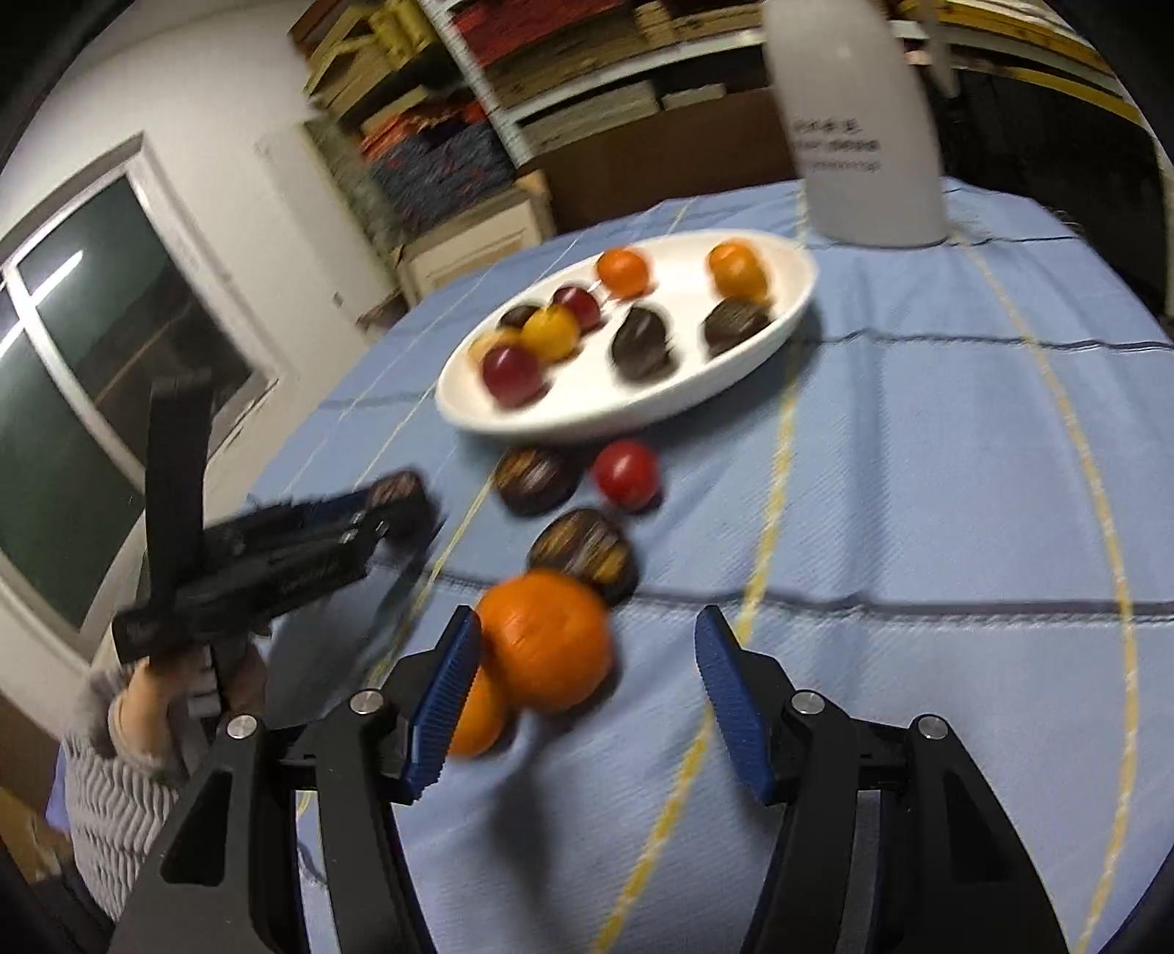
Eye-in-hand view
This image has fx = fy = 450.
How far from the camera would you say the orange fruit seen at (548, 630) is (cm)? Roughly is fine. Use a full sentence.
The camera is separated from the orange fruit seen at (548, 630) by 13 cm.
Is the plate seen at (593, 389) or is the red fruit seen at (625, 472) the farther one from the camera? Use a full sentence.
Ranking the plate seen at (593, 389) and the red fruit seen at (625, 472) by depth, the farther comes out as the plate.
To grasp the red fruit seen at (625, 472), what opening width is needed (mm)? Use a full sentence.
To grasp the red fruit seen at (625, 472), the gripper must open about 29 mm.
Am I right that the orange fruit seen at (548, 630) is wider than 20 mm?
yep
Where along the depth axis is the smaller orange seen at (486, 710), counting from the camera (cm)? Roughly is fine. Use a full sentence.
The smaller orange seen at (486, 710) sits 13 cm from the camera.
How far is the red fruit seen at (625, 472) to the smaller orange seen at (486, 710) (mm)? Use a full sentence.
The direct distance between the red fruit seen at (625, 472) and the smaller orange seen at (486, 710) works out to 104 mm.
